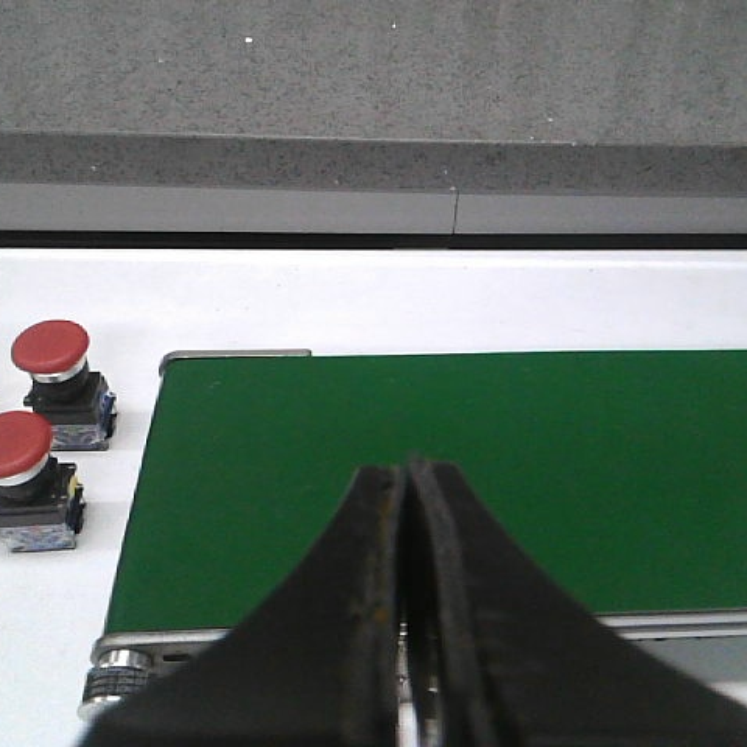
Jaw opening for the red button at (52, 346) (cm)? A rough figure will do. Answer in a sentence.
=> Measured across, the red button at (52, 346) comes to 4 cm.
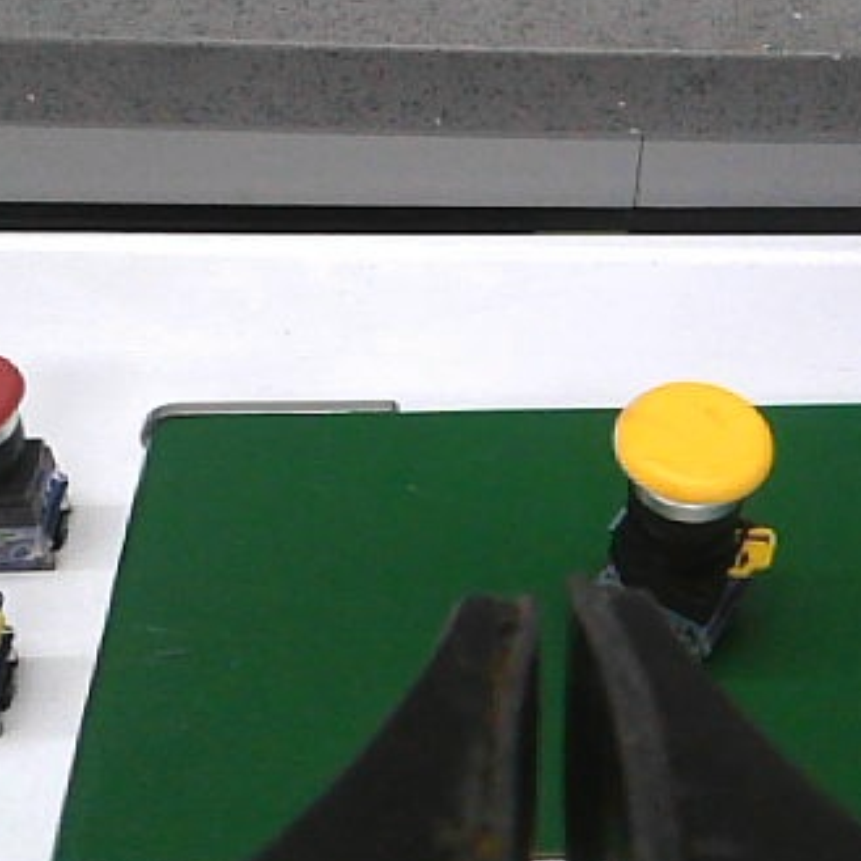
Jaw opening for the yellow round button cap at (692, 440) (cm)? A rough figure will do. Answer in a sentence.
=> Measured across, the yellow round button cap at (692, 440) comes to 4 cm.
